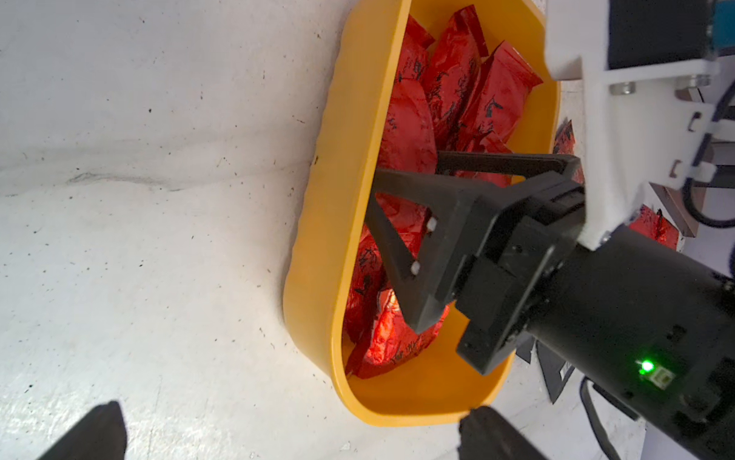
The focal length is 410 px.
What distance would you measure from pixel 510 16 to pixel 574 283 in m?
0.180

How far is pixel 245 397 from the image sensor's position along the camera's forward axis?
0.233 m

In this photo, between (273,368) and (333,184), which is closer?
(333,184)

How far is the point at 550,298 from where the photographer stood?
0.180 meters

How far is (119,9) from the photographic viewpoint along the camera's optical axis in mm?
162

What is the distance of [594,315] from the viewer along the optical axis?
17.2 cm

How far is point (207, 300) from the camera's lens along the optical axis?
210mm

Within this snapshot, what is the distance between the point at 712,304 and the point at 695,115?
6.1 centimetres

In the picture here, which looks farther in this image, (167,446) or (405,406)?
(405,406)

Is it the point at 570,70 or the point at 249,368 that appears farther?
the point at 249,368

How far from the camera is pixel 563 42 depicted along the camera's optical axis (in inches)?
6.32

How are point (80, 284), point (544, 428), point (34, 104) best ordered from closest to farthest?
point (34, 104) → point (80, 284) → point (544, 428)

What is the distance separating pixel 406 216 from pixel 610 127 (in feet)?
0.360

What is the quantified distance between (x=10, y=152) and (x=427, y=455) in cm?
35.0

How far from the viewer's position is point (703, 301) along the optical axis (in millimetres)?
165

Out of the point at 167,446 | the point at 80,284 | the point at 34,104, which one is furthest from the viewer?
the point at 167,446

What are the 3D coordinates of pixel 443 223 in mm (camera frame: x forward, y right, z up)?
(174, 29, 3)

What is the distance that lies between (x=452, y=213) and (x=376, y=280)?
0.326 ft

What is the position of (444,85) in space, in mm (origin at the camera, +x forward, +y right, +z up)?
(260, 46, 85)

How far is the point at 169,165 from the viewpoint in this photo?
0.187 m

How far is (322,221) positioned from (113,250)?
102 millimetres

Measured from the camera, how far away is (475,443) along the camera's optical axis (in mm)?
100

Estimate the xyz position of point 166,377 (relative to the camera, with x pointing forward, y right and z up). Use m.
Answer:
(0.199, -0.103, -0.070)
